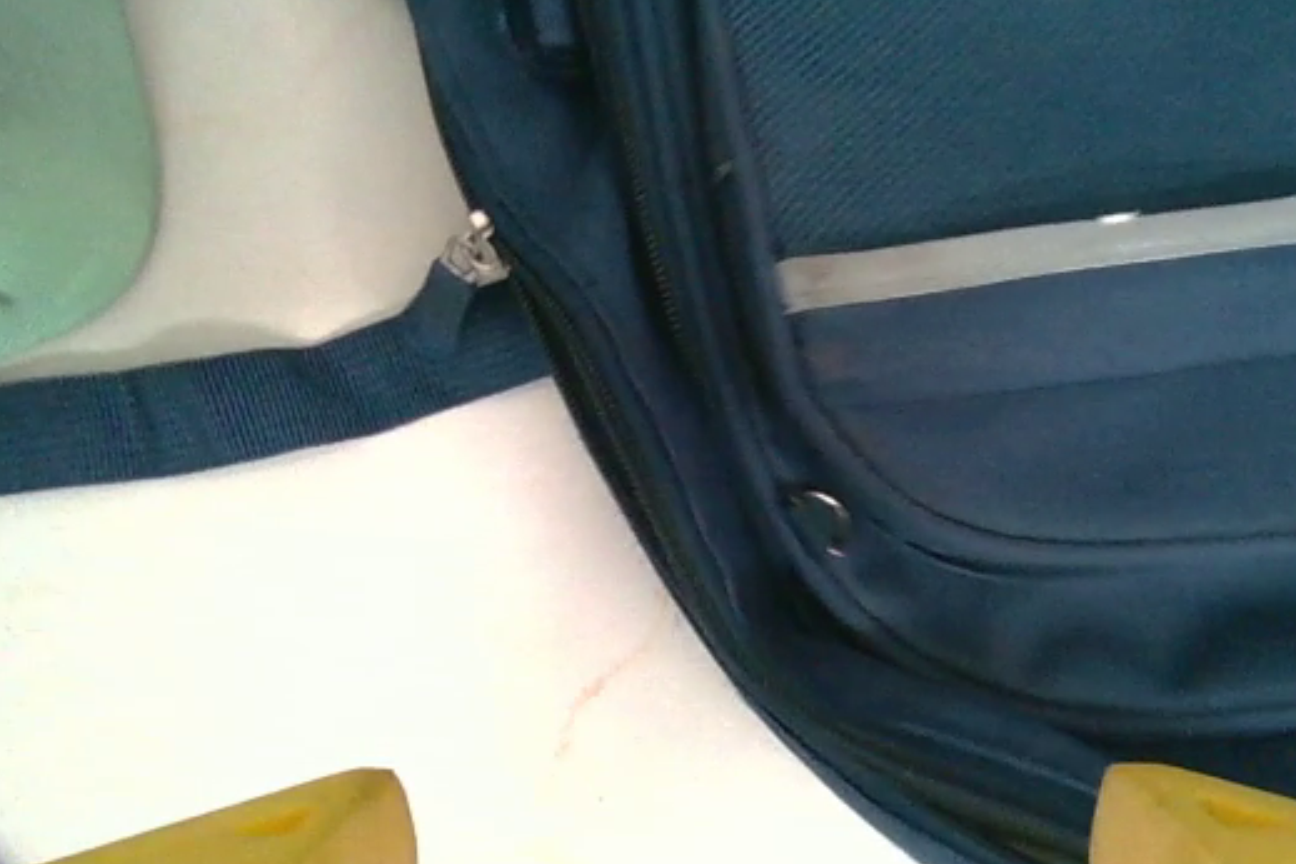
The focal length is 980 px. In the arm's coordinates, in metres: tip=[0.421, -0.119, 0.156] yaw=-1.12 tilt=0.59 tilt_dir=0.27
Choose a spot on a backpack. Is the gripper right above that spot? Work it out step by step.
Backpack: pixel (1109, 355)
Spot straight below the gripper: (684, 669)
Offset right in the image ~ 0.071 m
Offset up in the image ~ 0.059 m
Image right, in the arm's axes = (cos(yaw), sin(yaw)) = (cos(-1.12), sin(-1.12)) = (0.436, -0.900)
Image up, in the arm's axes = (-sin(yaw), cos(yaw)) = (0.900, 0.436)
Move = offset right * image right + offset up * image up = 0.071 * (0.436, -0.900) + 0.059 * (0.900, 0.436) = (0.084, -0.038) m
Goal = tip + move = (0.421, -0.119) + (0.084, -0.038) = (0.505, -0.157) m
Distance to move = sqrt(0.084**2 + (-0.038)**2) = 0.092 m
Lined up (within 0.02 m)? 0.092 >= 0.02, so no
